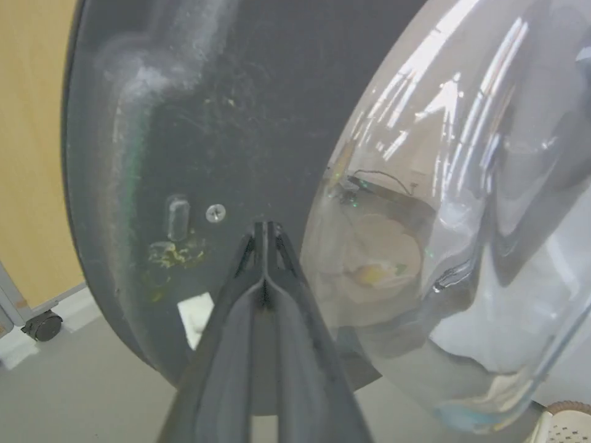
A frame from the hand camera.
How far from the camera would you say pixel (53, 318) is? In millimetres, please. 655 millimetres
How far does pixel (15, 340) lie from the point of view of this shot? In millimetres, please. 631 millimetres
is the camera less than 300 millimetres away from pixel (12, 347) Nope
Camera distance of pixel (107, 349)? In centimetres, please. 60.9 centimetres
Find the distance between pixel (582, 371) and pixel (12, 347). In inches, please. 43.0 inches
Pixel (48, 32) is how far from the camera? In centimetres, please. 46.0 centimetres
